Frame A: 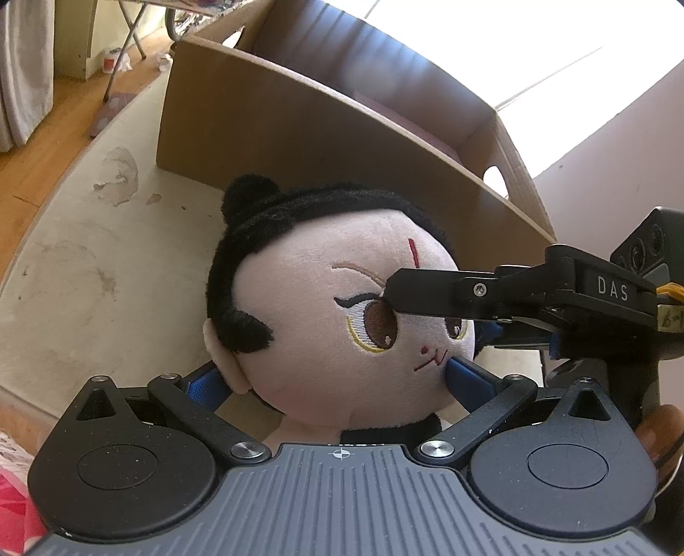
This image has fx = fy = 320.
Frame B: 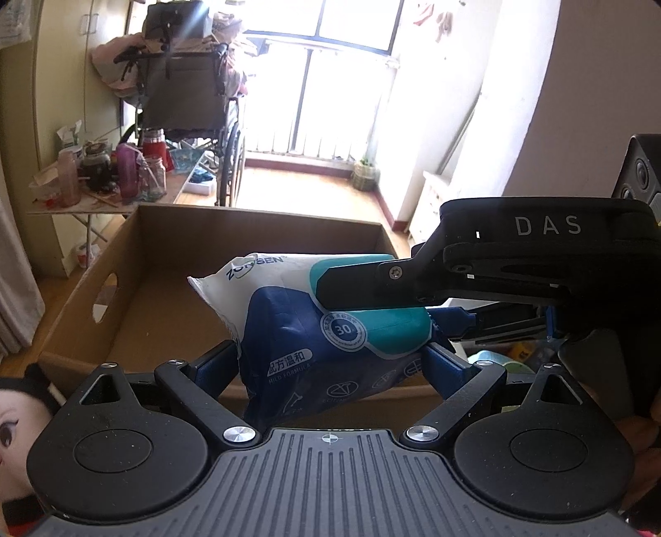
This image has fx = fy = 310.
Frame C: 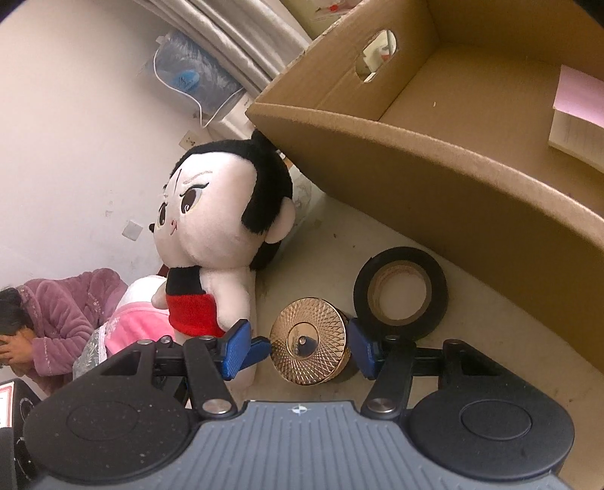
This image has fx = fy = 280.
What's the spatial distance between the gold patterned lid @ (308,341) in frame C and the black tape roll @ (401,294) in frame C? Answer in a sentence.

The gold patterned lid @ (308,341) in frame C and the black tape roll @ (401,294) in frame C sit about 8.1 cm from each other.

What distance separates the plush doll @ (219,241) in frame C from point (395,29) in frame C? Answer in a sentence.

The 3D distance between the plush doll @ (219,241) in frame C and point (395,29) in frame C comes to 27.0 cm.

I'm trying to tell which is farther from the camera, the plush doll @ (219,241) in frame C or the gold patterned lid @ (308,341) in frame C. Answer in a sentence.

Comparing how far the plush doll @ (219,241) in frame C and the gold patterned lid @ (308,341) in frame C are from the camera, the farther is the plush doll.

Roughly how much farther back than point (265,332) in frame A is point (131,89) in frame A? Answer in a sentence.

From the viewpoint, point (131,89) in frame A is farther than point (265,332) in frame A by approximately 72.1 cm.

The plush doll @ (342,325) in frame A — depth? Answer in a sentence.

The picture puts the plush doll @ (342,325) in frame A at a depth of 11.7 cm.

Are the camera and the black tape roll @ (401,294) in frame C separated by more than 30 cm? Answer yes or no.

No

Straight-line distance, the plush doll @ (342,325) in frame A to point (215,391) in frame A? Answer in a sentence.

In the real scene, the plush doll @ (342,325) in frame A and point (215,391) in frame A are separated by 5.6 cm, point to point.

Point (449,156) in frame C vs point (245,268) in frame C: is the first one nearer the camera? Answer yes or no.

Yes

